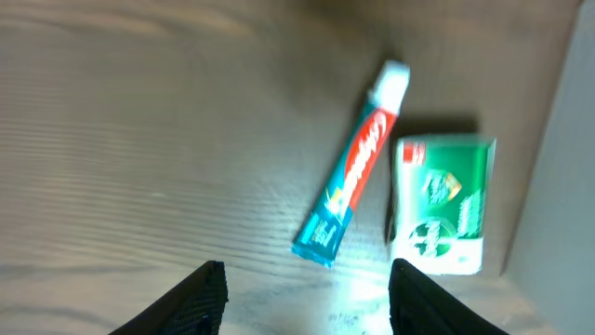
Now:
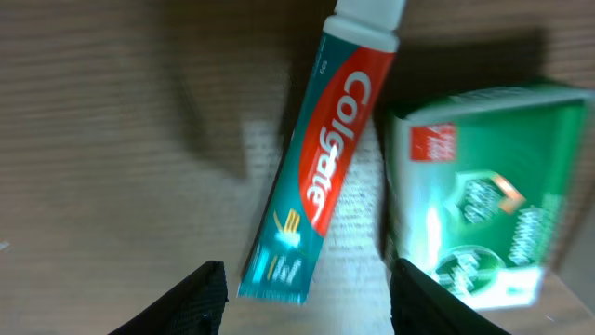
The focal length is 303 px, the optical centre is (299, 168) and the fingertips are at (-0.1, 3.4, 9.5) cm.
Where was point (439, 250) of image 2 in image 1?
[416, 219]
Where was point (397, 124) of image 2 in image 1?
[398, 142]
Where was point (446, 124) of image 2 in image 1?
[421, 143]
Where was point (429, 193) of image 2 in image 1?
[411, 182]
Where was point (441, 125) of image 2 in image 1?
[419, 143]
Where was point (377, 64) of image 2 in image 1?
[388, 116]
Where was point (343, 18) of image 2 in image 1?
[375, 93]
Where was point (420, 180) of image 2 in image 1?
[407, 174]
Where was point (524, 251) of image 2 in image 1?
[466, 226]
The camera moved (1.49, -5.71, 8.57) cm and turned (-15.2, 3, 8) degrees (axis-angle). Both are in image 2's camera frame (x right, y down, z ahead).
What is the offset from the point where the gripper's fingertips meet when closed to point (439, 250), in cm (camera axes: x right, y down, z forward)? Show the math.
In image 1: (416, 219)
Lens distortion: small
Without the rotation = (416, 219) rotated by (15.2, -3, -8) degrees = (398, 123)
Shift in y = 123 - 250 = -127 px
Pixels from centre = 123 - 168 = -45 px
Depth = (focal length * move down - pixels from centre * move ahead) / shift = (303 * (-5.71) - (-45) * 8.57) / (-127) = (-1730.13 - (-385.65)) / (-127) = -1344.48 / (-127) = 10.6 cm
Right of the camera = (x - centre x) * depth / focal length = (439 - 299) * 10.6 / 303 = 4.9 cm
Down from the camera = (y - centre y) * depth / focal length = (250 - 168) * 10.6 / 303 = 2.9 cm
Offset = (right, down, depth) - fingertips = (4.9, 2.9, 10.6) - (-0.1, 3.4, 9.5) = (5.0, -0.5, 1.1) cm
If I closed now, would that point be between the fingertips? no
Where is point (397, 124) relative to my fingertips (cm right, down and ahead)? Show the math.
In image 1: (398, 142)
Lens distortion: small
Without the rotation = (398, 142) rotated by (15.2, -3, -8) degrees = (376, 45)
Shift in y = 45 - 124 = -79 px
Pixels from centre = 45 - 168 = -123 px
Depth = (focal length * move down - pixels from centre * move ahead) / shift = (303 * (-5.71) - (-123) * 8.57) / (-79) = (-1730.13 - (-1054.11)) / (-79) = -676.02 / (-79) = 8.6 cm
Right of the camera = (x - centre x) * depth / focal length = (397 - 299) * 8.6 / 303 = 2.8 cm
Down from the camera = (y - centre y) * depth / focal length = (124 - 168) * 8.6 / 303 = -1.2 cm
Offset = (right, down, depth) - fingertips = (2.8, -1.2, 8.6) - (-0.1, 3.4, 9.5) = (2.9, -4.6, -0.9) cm
If I closed now, would that point be between the fingertips? no
